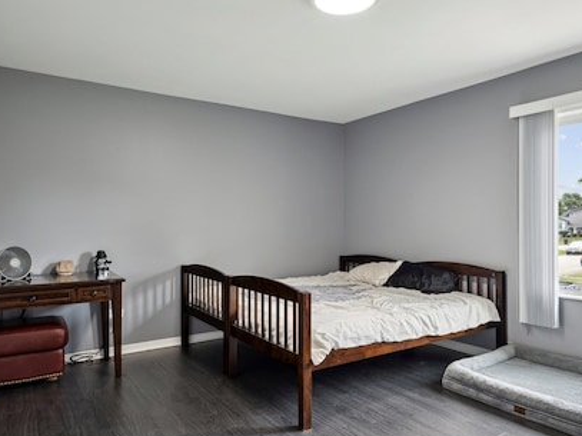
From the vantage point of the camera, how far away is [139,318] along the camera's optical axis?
13.4 feet

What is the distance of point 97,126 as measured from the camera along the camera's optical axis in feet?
13.0

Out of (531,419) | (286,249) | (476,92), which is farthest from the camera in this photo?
(286,249)

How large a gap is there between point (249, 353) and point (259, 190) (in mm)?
1720

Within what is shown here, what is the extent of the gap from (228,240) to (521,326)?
2.79 metres

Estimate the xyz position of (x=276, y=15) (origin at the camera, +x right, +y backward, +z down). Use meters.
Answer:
(-0.08, -2.65, -1.17)

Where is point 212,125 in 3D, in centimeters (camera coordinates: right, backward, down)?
(-77, -451, -92)

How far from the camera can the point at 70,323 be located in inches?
148

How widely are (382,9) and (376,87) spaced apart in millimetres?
1475

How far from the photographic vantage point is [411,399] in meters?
2.91

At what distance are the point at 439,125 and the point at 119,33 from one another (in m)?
2.84

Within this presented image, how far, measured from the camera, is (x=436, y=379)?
3294 mm

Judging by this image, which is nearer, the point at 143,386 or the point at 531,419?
the point at 531,419

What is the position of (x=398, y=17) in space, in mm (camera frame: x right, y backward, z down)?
(635, -2677, -1177)

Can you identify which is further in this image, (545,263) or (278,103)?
(278,103)

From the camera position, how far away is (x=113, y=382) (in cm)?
325

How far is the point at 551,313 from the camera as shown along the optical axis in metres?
3.29

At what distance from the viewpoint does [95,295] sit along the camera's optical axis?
131 inches

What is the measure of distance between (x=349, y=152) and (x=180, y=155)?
6.75ft

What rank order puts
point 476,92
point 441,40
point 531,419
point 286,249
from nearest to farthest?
point 531,419, point 441,40, point 476,92, point 286,249

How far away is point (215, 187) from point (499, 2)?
2.92 m

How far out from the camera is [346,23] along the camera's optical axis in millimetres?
2763

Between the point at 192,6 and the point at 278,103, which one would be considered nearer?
the point at 192,6
